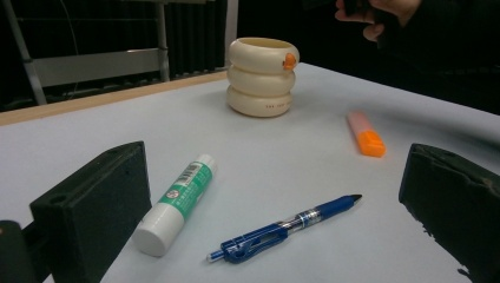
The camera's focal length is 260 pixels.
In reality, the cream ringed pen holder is ninety-seven millimetres wide.
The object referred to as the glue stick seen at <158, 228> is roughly ninety-five millimetres long.
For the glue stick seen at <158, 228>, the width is twenty-three millimetres.
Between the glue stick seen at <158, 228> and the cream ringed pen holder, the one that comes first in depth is the glue stick.
